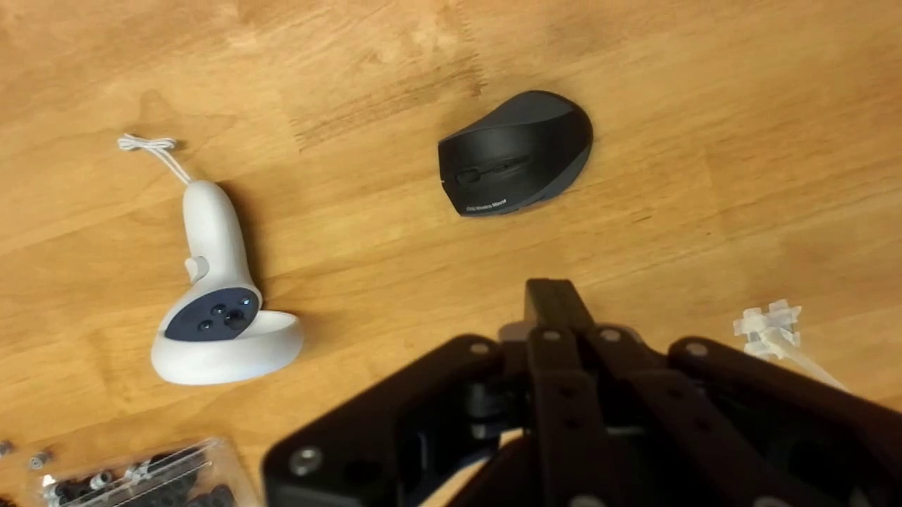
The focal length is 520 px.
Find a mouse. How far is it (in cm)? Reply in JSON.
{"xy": [517, 151], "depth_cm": 31.9}
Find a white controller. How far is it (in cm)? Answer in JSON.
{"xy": [219, 225], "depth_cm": 34.7}
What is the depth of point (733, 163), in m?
0.349
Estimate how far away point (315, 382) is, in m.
0.413
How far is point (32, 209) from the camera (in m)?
0.380
